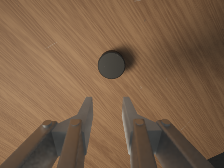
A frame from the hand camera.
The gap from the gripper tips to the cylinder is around 6.3 centimetres.
